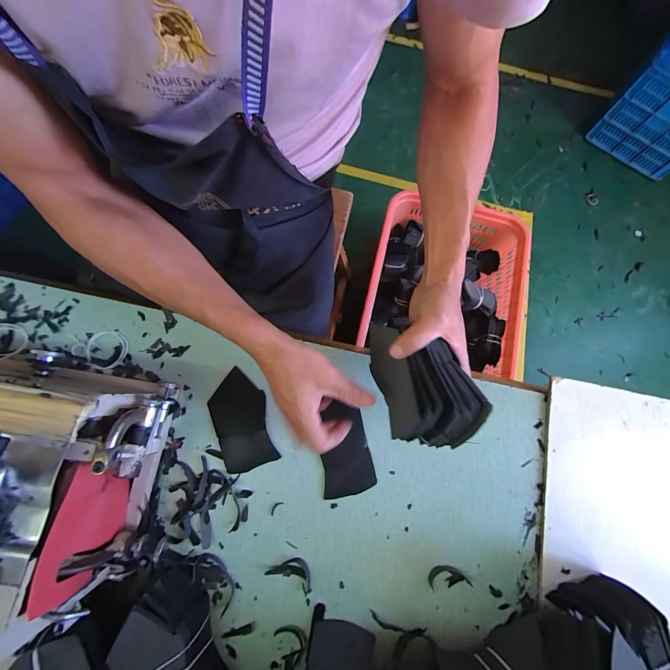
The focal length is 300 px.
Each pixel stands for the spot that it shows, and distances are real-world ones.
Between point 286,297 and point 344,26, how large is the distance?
300 millimetres

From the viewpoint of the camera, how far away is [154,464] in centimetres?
40.8

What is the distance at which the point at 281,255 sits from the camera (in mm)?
408

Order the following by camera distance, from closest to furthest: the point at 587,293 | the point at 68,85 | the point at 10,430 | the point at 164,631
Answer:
the point at 68,85 → the point at 10,430 → the point at 164,631 → the point at 587,293

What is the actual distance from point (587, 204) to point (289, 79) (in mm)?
1904

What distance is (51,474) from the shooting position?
27.7cm

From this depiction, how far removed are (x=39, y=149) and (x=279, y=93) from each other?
0.18 metres

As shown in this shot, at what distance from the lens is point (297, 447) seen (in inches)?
16.53

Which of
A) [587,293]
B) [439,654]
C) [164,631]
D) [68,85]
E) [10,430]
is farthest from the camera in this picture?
[587,293]

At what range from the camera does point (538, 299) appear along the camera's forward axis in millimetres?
1366

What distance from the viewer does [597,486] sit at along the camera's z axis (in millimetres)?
410

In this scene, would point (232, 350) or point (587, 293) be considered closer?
point (232, 350)

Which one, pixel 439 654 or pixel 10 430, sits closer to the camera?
pixel 10 430

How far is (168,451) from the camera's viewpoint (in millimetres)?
419

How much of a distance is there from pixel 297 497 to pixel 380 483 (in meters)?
0.12

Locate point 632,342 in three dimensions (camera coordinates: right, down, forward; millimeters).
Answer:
(1292, 33, 1308)

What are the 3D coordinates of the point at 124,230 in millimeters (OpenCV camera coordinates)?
(-192, -95, 276)

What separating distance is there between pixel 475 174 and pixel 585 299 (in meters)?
1.41

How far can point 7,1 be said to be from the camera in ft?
0.48

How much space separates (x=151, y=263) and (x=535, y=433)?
1.720 feet

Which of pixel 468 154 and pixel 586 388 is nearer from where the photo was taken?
pixel 468 154

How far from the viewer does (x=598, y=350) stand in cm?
129.8

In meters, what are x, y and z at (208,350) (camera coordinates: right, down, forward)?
(-0.188, 0.022, 0.447)
